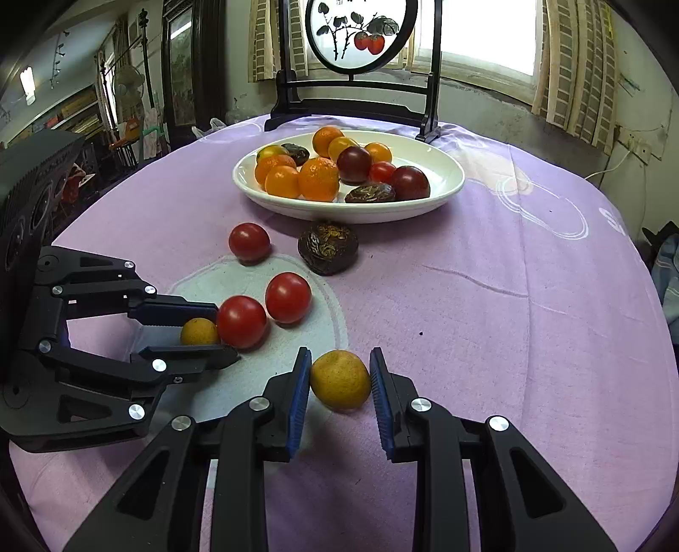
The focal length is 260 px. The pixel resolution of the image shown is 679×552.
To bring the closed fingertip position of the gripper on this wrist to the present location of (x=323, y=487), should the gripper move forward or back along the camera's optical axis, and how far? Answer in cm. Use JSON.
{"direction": "back", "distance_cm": 3.4}

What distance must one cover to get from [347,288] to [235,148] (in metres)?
0.380

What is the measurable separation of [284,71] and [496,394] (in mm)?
675

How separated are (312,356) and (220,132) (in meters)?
0.569

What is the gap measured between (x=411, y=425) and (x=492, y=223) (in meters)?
0.239

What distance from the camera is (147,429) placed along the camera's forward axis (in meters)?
0.073

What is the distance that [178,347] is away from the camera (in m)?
0.110

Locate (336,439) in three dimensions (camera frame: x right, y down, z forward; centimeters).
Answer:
(-0.2, 7.3, 11.3)

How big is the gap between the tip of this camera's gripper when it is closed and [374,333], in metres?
0.033

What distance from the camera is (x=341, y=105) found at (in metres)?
0.456

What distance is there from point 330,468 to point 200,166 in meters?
0.439

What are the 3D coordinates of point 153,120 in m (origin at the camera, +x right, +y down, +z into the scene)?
(-1.307, -1.176, 1.184)

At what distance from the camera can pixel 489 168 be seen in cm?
32.3

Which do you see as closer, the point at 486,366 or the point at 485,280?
the point at 486,366

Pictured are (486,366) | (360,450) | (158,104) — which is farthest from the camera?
(158,104)

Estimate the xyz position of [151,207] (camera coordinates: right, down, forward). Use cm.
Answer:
(-25.7, -11.1, 27.4)

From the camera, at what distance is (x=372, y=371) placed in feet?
0.364

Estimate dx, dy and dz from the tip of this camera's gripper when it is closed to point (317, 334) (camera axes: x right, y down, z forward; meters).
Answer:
(-0.015, -0.009, 0.026)

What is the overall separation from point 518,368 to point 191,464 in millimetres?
173

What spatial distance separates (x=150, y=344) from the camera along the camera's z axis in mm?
144

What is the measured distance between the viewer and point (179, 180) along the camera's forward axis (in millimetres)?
321

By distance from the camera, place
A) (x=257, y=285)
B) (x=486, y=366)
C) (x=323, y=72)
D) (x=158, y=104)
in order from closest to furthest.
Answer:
1. (x=486, y=366)
2. (x=257, y=285)
3. (x=323, y=72)
4. (x=158, y=104)

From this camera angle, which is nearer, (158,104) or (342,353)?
(342,353)

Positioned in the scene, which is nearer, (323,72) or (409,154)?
(409,154)

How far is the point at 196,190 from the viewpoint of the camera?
0.293m

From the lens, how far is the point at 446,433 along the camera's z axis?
0.063m

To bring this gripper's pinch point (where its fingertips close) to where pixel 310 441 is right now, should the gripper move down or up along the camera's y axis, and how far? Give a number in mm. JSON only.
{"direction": "down", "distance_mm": 38}
